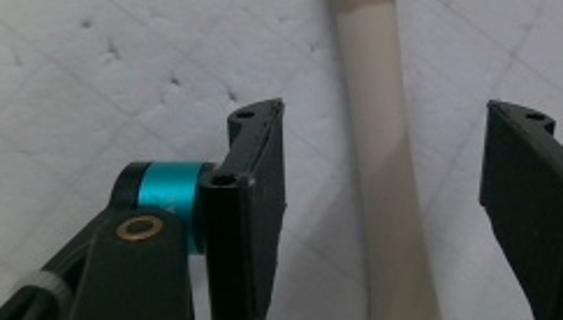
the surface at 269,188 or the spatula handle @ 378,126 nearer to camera surface at 269,188
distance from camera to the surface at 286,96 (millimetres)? 129
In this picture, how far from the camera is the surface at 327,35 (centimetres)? 13.3
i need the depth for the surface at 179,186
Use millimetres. 79
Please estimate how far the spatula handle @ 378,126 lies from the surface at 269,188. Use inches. 2.1
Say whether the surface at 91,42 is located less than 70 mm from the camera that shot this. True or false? false
